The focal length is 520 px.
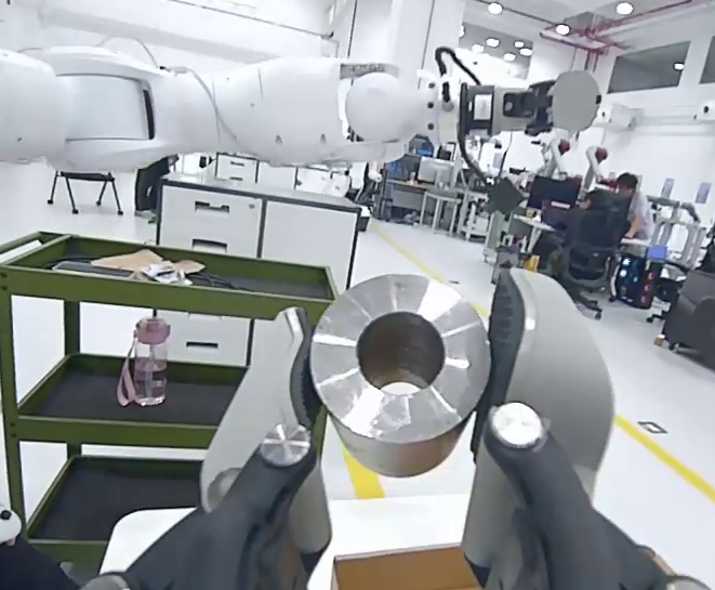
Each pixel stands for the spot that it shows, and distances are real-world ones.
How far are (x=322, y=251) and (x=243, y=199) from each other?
0.331 metres

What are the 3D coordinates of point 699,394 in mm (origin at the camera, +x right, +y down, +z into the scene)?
(2002, 588, 2810)

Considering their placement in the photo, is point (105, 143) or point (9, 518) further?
point (9, 518)

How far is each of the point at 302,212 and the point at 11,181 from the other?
4.494 metres

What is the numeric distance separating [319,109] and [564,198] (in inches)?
178.38

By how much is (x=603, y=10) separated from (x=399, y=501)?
7.776 m

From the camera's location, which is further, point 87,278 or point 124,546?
point 87,278

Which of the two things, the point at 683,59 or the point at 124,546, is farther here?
the point at 683,59

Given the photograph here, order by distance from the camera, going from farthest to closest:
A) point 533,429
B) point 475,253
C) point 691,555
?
point 475,253, point 691,555, point 533,429

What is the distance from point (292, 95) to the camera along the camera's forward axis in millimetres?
553

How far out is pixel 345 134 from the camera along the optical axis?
22.61 inches

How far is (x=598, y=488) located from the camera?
1.815 meters

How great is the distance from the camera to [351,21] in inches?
255.55

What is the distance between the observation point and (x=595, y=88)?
1.606 ft

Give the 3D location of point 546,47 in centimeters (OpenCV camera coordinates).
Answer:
(241.4, -324.6, 653.7)

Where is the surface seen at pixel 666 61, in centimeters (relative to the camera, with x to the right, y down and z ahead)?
(398.9, -308.1, 631.3)

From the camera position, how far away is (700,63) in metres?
5.978

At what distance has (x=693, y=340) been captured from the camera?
342.1cm

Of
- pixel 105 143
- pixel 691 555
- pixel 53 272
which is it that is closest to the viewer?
pixel 105 143

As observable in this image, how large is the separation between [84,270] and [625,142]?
7.155 meters

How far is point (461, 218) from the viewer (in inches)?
254.45

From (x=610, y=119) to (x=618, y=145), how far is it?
1.188ft

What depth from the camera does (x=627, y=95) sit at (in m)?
6.594
